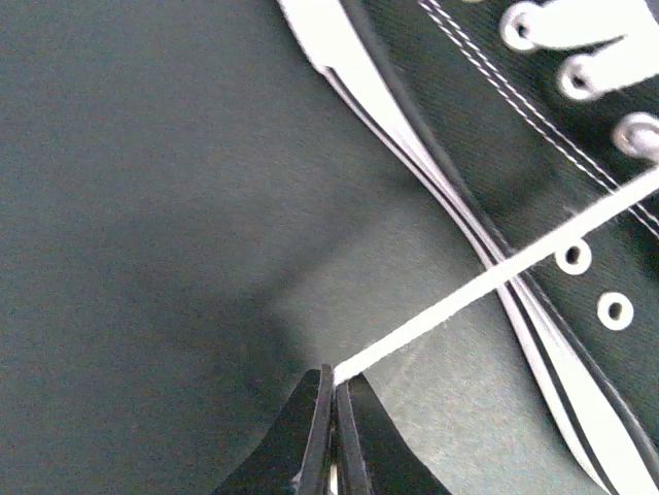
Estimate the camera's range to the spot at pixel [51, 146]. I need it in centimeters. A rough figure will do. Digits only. 10
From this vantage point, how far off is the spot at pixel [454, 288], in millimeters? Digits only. 124
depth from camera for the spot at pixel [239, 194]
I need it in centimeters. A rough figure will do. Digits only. 11
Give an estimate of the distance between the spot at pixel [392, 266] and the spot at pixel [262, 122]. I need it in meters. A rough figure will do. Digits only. 0.06
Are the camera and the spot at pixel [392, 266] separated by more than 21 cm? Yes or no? no
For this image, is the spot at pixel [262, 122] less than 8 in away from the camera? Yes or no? yes
